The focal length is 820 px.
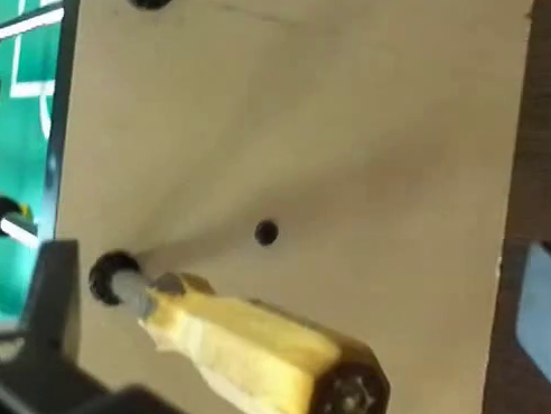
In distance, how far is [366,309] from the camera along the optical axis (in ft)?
1.636

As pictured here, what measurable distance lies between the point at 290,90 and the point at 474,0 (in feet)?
0.487

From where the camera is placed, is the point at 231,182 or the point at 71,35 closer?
the point at 71,35

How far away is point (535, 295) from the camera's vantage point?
164mm

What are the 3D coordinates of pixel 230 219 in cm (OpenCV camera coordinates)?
(-2.5, 0.6, 43.8)

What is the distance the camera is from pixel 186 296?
0.320 m

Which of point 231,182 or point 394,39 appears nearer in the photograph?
point 231,182

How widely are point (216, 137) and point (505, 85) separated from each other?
0.706 feet

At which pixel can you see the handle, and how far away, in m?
[260, 356], 0.258 m

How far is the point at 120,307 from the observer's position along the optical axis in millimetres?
409

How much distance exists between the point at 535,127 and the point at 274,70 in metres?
0.890

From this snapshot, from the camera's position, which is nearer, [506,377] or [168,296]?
[168,296]

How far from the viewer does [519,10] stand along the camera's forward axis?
1.811 feet

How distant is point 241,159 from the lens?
43.9 centimetres

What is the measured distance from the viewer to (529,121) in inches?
49.72

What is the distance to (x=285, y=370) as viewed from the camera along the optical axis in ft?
0.809

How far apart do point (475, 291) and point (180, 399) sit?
0.213m

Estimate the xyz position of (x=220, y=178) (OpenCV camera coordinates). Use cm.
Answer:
(-3.0, -1.5, 43.2)
